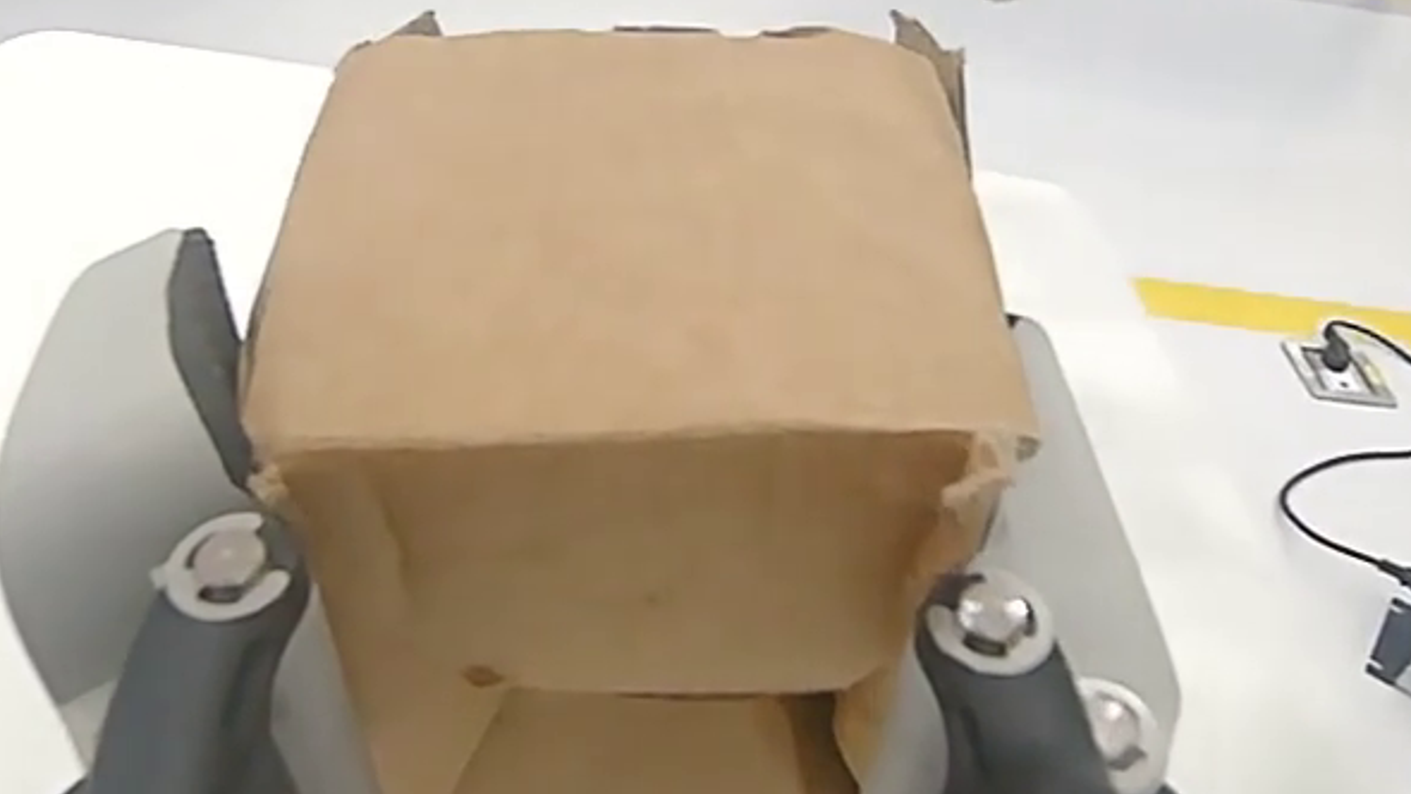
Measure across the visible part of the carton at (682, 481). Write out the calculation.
Physical size ~ 6.1 cm
Edges: (259, 481), (1000, 481)
Apparent size = 1000 - 259 = 741 px
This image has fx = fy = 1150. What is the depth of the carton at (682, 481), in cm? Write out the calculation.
Depth = focal length * physical size / apparent size = 1150 * 6.1 / 741 = 9.5 cm
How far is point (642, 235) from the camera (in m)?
0.107
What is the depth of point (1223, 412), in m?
1.485
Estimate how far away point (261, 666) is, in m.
0.083
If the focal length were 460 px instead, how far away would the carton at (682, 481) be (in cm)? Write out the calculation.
Depth = focal length * physical size / apparent size = 460 * 6.1 / 741 = 3.8 cm
